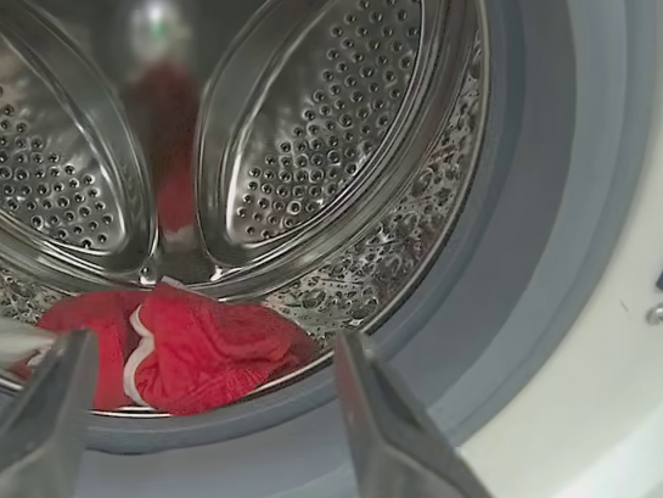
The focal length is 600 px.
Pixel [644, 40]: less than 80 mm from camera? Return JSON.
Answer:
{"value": false}
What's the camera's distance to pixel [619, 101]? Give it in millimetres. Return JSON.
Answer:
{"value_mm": 182}
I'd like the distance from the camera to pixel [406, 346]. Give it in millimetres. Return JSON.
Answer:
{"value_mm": 257}
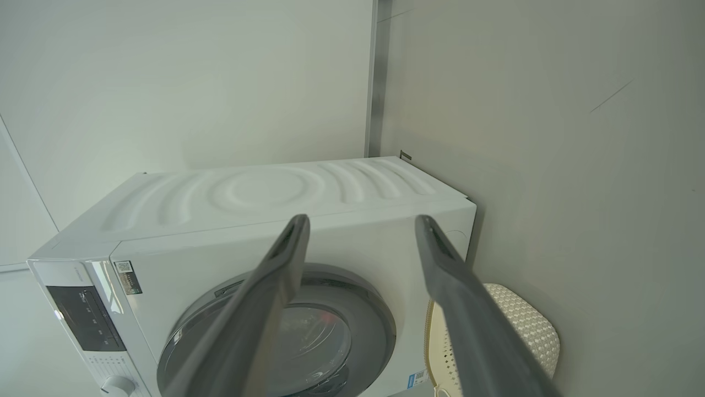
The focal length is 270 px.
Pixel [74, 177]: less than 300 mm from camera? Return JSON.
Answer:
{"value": false}
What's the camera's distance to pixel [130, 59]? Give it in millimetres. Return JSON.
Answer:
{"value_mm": 657}
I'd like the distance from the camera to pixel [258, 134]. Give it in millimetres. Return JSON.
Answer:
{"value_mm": 849}
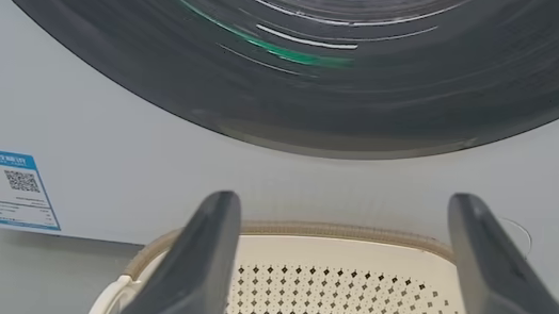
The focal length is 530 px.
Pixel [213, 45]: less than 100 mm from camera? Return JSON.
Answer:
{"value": false}
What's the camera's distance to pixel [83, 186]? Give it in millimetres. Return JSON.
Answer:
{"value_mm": 474}
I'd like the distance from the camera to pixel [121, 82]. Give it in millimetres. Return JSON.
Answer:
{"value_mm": 358}
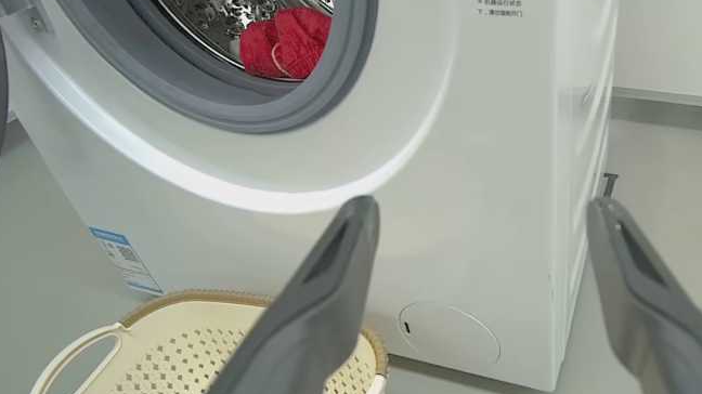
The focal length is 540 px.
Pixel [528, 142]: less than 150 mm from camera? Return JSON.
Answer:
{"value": false}
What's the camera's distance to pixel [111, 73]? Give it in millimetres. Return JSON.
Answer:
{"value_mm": 540}
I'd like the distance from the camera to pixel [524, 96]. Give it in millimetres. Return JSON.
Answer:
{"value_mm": 322}
